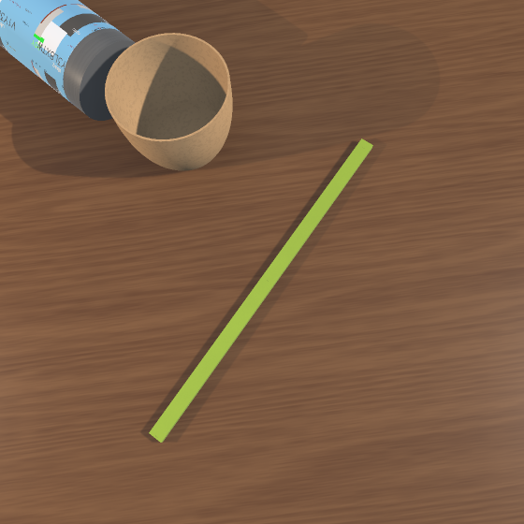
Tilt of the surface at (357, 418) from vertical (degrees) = 90
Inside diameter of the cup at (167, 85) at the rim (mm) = 72
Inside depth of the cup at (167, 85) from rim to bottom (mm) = 54
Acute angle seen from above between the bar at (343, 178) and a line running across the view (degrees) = 55
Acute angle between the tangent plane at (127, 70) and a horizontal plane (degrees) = 88
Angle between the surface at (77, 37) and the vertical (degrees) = 88
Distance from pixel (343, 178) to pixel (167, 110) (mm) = 135
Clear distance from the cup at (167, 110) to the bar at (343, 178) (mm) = 72
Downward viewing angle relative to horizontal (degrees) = 74
